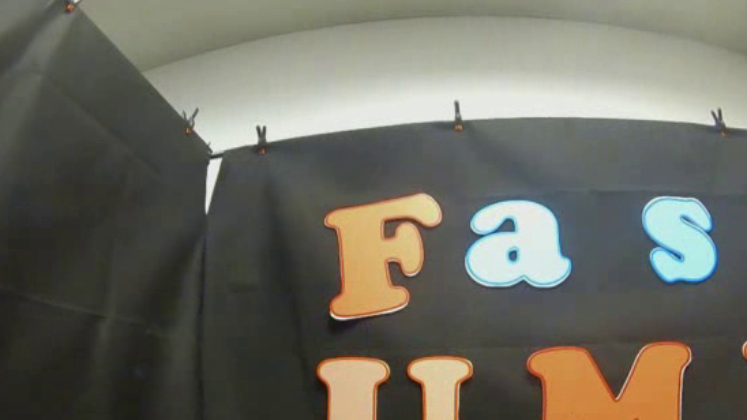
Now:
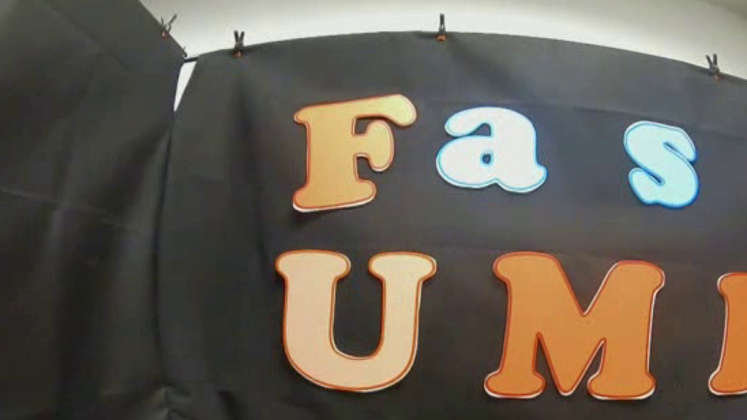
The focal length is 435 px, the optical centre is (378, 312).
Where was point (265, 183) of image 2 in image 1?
[300, 288]
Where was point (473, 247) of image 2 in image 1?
[506, 346]
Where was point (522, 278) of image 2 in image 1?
[555, 372]
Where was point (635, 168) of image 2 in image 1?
[656, 248]
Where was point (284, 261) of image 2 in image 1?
[325, 368]
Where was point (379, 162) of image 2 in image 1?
[410, 267]
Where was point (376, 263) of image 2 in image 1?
[415, 368]
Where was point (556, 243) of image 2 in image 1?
[585, 333]
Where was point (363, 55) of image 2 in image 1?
[385, 151]
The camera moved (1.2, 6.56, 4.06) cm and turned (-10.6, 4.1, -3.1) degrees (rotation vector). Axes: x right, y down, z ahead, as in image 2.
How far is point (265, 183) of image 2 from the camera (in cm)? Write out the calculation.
In image 1: (300, 288)
Lens distortion: too large to triangulate
Depth ~ 86.3 cm
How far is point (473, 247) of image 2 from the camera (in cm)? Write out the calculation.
In image 1: (506, 346)
Lens distortion: too large to triangulate
Depth ~ 78.5 cm
